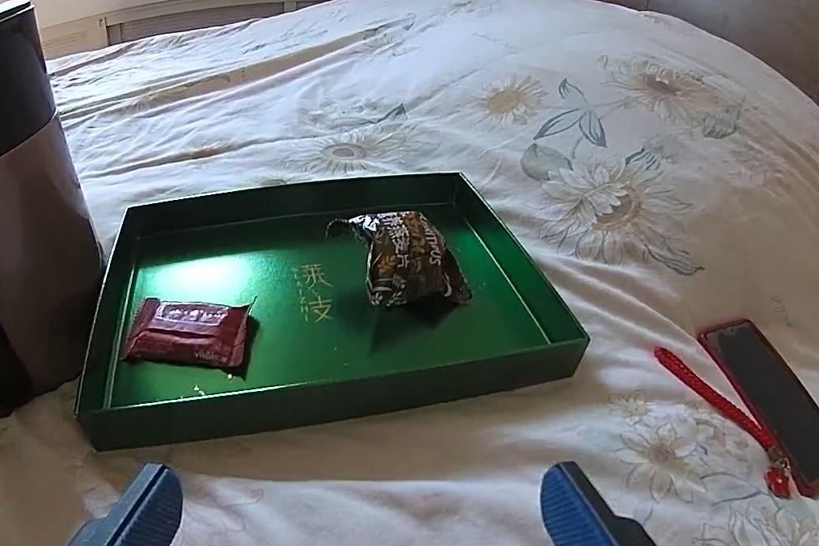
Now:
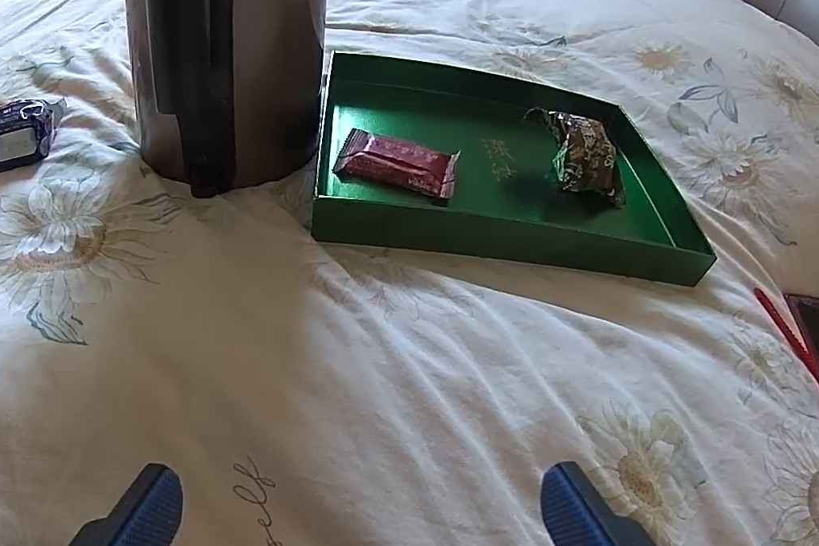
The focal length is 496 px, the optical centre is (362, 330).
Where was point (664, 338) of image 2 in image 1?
[521, 475]
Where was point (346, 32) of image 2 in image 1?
[163, 168]
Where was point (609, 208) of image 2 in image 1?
[453, 308]
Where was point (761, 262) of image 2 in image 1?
[660, 309]
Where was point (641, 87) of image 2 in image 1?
[490, 139]
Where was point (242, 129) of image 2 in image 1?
[17, 340]
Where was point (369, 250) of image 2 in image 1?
[151, 455]
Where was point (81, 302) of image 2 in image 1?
out of view
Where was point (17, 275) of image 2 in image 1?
out of view
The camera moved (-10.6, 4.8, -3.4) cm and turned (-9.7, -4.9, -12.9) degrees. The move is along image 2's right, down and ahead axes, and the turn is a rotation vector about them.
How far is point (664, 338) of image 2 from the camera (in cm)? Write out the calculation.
Match in image 1: (521, 475)
Lens distortion: too large to triangulate
Estimated depth ≈ 26.9 cm
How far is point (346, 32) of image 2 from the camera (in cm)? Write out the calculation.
Match in image 1: (163, 168)
Lens distortion: too large to triangulate
Estimated depth ≈ 51.4 cm
